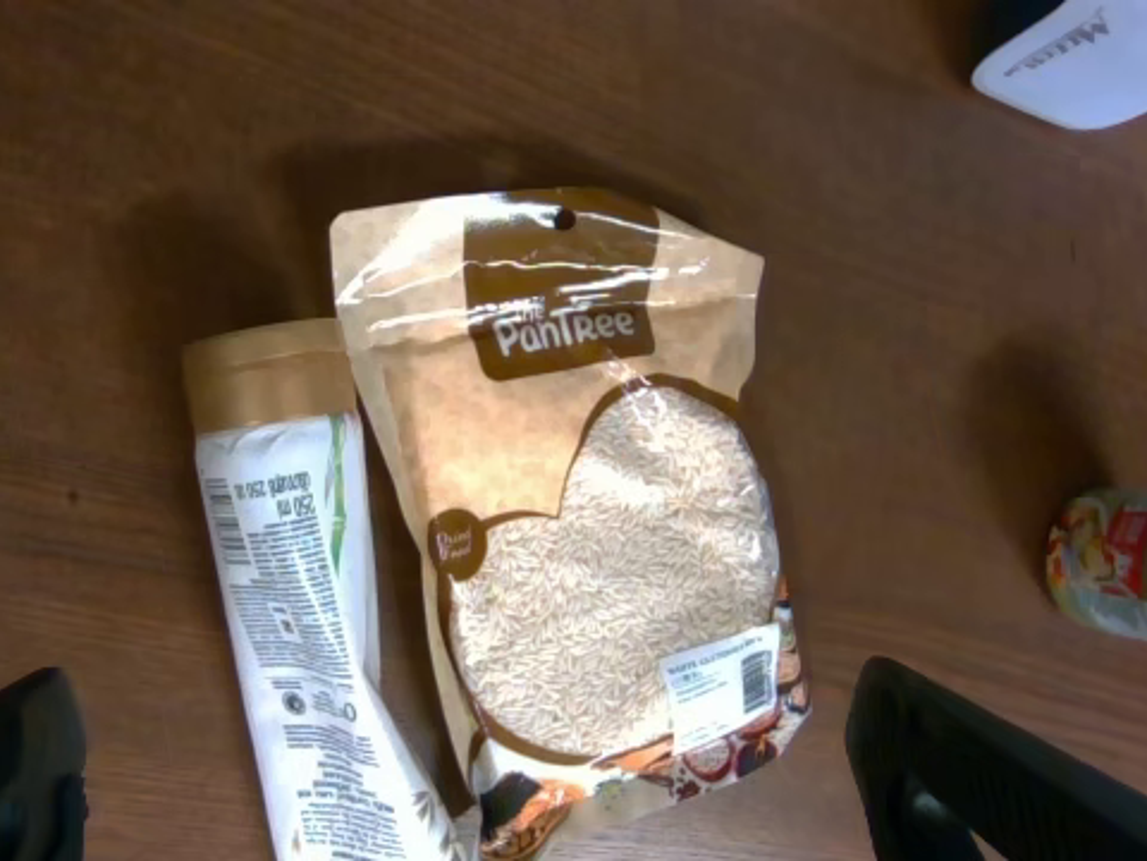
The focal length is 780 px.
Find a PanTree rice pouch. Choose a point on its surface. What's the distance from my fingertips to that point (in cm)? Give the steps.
Where the fingertips would meet: at (462, 707), depth ≈ 9.5 cm
PanTree rice pouch: at (546, 309), depth ≈ 27.3 cm
Ahead = object depth - fingertip depth = 27.3 - 9.5 = 17.8 cm
Right of the fingertips ≈ 2.8 cm
Down from the fingertips ≈ -7.7 cm
Total distance = sqrt(ahead^2 + right^2 + down^2) = sqrt(17.8^2 + 2.8^2 + (-7.7)^2) = 19.6 cm
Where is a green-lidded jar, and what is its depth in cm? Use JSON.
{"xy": [1141, 546], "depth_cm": 32.5}
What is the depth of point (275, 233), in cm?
25.8
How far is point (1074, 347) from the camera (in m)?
0.373
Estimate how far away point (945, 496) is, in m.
0.347
